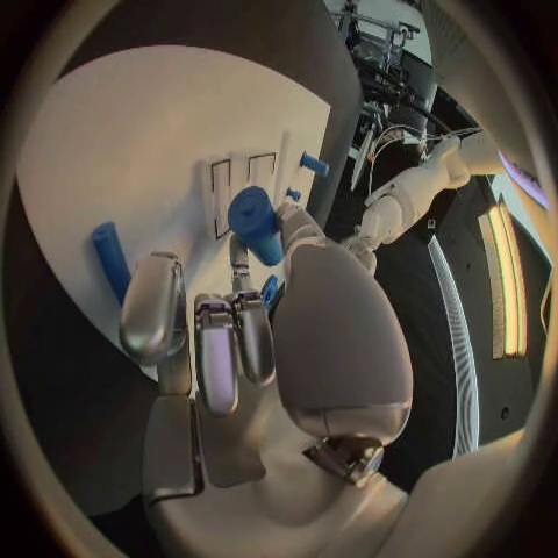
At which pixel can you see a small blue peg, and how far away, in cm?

(313, 163), 20.5 centimetres

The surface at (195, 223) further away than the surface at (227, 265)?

No

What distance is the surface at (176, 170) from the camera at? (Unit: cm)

That's 8.4 centimetres.

